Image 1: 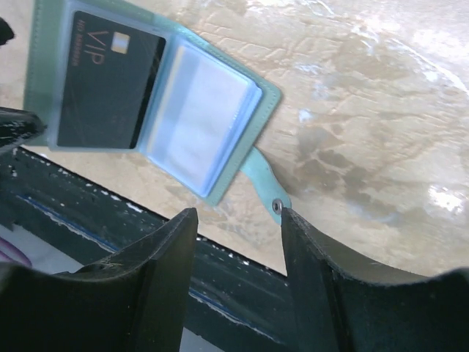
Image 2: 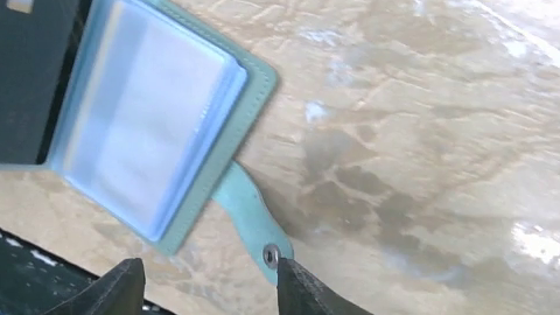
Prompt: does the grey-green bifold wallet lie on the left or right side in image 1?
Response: left

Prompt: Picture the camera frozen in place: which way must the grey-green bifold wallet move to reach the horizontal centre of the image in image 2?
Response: right

